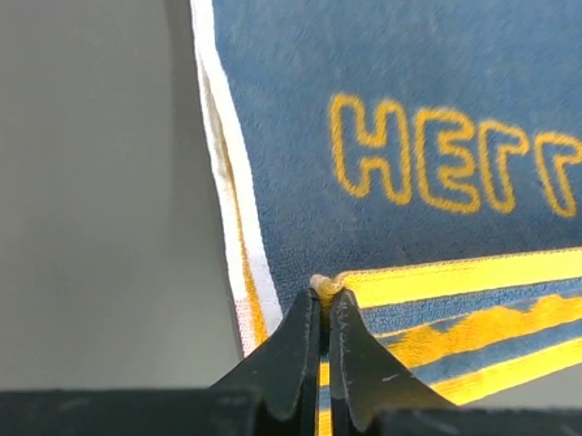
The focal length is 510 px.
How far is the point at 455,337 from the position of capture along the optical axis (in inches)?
9.65

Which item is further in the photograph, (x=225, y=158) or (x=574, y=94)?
(x=574, y=94)

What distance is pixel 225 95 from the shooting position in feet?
0.665

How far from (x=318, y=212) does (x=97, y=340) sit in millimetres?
101

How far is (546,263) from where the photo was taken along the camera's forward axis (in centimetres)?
16.9

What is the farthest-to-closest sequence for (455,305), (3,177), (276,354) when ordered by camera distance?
(3,177) > (455,305) > (276,354)

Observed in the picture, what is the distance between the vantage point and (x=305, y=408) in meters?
0.066

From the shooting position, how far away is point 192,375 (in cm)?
21.4

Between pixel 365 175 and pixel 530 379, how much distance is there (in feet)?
0.492

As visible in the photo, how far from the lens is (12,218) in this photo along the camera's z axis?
0.193 metres

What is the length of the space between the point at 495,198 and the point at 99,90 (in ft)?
0.571

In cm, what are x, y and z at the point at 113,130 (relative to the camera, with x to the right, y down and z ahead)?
(-6.9, -3.4, 20.3)

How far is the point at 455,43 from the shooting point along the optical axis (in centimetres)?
23.9

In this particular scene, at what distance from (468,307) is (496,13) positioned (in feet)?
0.536

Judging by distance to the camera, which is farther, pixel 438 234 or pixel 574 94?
pixel 574 94

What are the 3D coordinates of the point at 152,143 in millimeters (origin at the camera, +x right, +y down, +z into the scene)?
(-55, -29, 208)

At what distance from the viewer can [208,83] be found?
204mm

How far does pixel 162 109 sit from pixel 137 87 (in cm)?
1.2

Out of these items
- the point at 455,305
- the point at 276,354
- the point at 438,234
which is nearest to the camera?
the point at 276,354

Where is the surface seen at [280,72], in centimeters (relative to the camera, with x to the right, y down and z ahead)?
(-0.4, -5.9, 21.0)

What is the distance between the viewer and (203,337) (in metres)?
0.215

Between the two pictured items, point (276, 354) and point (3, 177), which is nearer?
point (276, 354)

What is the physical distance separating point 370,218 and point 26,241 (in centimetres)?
13.3
